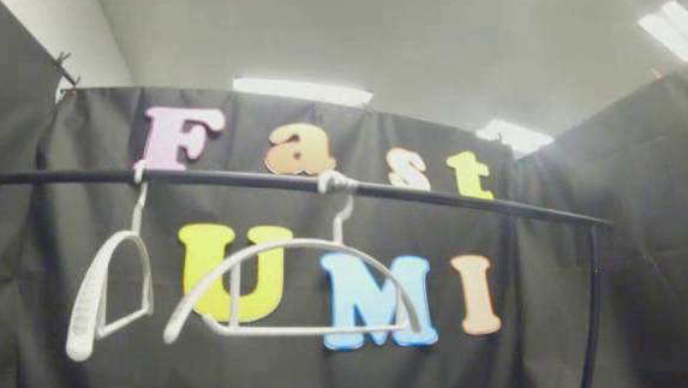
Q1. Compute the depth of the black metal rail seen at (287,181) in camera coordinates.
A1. Estimated at 0.426 metres.

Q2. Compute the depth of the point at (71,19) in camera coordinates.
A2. Estimated at 1.383 metres.

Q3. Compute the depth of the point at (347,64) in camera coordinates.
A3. Estimated at 2.748 metres.

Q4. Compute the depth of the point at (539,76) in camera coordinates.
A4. Estimated at 2.631 metres.

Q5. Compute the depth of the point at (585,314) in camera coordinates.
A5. Estimated at 0.958 metres.

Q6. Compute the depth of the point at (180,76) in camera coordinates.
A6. Estimated at 2.768 metres.

